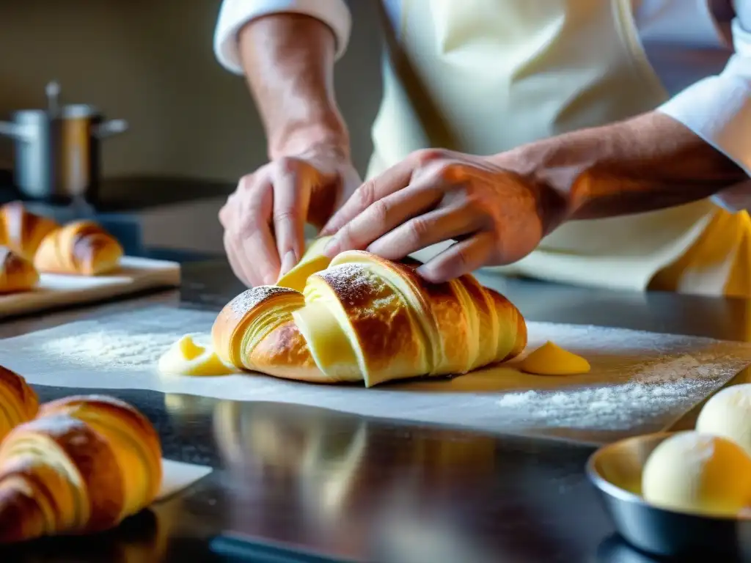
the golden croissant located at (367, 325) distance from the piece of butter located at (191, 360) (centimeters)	12
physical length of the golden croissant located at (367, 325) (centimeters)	19
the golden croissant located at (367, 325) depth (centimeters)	98
